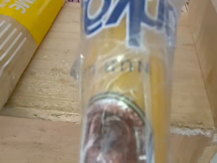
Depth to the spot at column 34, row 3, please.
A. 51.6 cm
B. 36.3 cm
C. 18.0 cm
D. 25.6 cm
D. 25.6 cm
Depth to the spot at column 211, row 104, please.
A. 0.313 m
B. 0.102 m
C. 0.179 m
C. 0.179 m
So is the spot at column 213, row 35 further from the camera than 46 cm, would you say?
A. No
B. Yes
A. No
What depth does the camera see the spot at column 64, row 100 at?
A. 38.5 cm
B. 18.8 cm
B. 18.8 cm
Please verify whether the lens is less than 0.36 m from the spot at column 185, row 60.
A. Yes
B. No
A. Yes
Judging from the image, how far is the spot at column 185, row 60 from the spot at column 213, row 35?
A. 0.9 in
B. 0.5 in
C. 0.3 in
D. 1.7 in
D. 1.7 in
